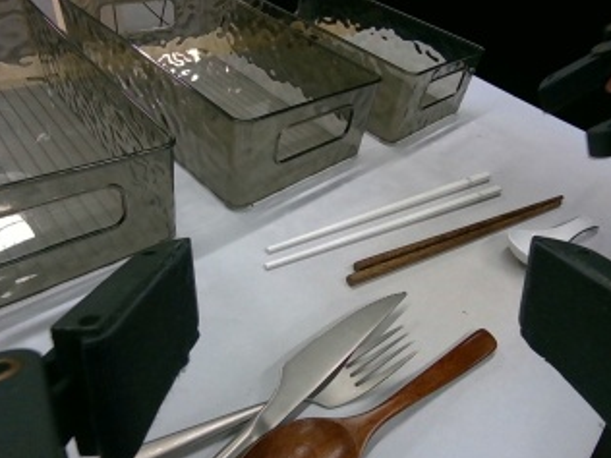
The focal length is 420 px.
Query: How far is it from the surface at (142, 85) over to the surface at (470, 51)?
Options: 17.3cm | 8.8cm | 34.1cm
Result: 34.1cm
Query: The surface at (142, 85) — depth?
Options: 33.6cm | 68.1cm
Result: 33.6cm
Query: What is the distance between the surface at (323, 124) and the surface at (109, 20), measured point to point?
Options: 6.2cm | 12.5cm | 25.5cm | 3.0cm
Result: 25.5cm
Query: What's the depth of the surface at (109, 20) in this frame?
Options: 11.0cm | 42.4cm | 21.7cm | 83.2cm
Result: 42.4cm
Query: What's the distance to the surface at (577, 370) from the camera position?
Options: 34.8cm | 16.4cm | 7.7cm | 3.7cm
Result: 7.7cm
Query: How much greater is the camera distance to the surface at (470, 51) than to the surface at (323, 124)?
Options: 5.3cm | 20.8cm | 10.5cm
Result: 10.5cm
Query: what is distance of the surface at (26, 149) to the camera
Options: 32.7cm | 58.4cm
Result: 32.7cm
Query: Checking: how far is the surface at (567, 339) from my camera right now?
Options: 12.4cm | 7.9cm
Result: 7.9cm
